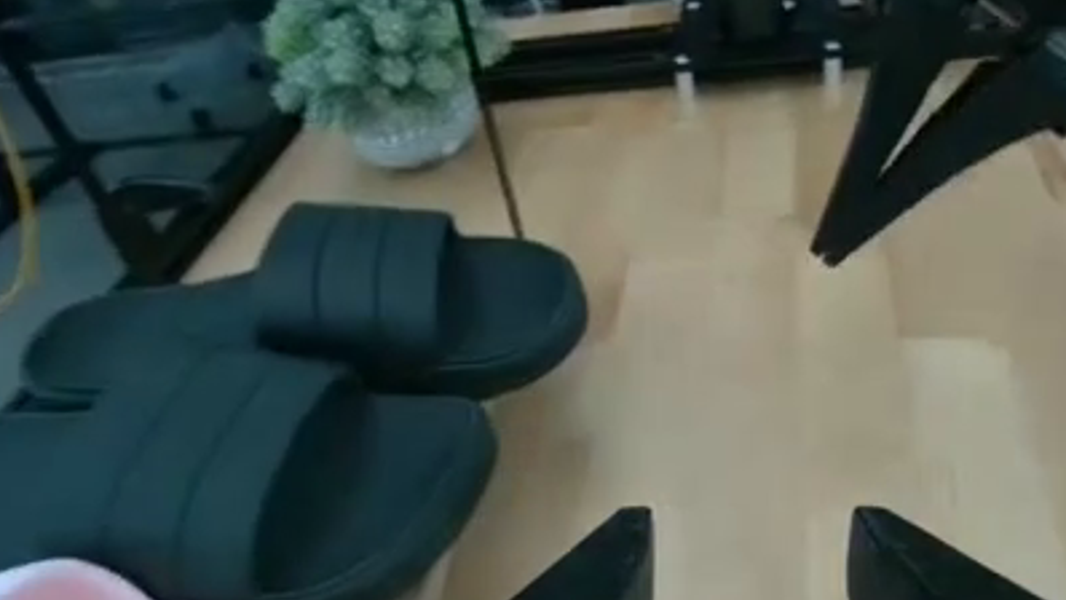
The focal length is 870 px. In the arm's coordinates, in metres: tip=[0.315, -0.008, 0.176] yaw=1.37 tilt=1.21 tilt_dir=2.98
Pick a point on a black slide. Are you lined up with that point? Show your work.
Black slide: pixel (445, 312)
Spot straight below the gripper: below the picture
Error right in the picture ≈ -0.107 m
Error up in the picture ≈ 0.211 m
Picture right, in the arm's axes = (cos(yaw), sin(yaw)) = (cos(1.37), sin(1.37)) = (0.199, 0.980)
Picture up, in the arm's axes = (-sin(yaw), cos(yaw)) = (-0.980, 0.199)
Move = error right × picture right + error up × picture up = -0.107 × (0.199, 0.980) + 0.211 × (-0.980, 0.199) = (-0.228, -0.063) m
Target = tip + move = (0.315, -0.008) + (-0.228, -0.063) = (0.087, -0.071) m
Distance to move = √((-0.228)² + (-0.063)²) = 0.237 m
Lined up (within 0.02 m)? 0.237 ≥ 0.02, so no
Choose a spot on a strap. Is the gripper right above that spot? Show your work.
Strap: pixel (349, 271)
Spot straight below the gripper: below the picture
Error right in the picture ≈ -0.139 m
Error up in the picture ≈ 0.213 m
Picture right, in the arm's axes = (cos(yaw), sin(yaw)) = (cos(1.37), sin(1.37)) = (0.199, 0.980)
Picture up, in the arm's axes = (-sin(yaw), cos(yaw)) = (-0.980, 0.199)
Move = error right × picture right + error up × picture up = -0.139 × (0.199, 0.980) + 0.213 × (-0.980, 0.199) = (-0.236, -0.094) m
Target = tip + move = (0.315, -0.008) + (-0.236, -0.094) = (0.079, -0.102) m
Distance to move = √((-0.236)² + (-0.094)²) = 0.254 m
Lined up (within 0.02 m)? 0.254 ≥ 0.02, so no
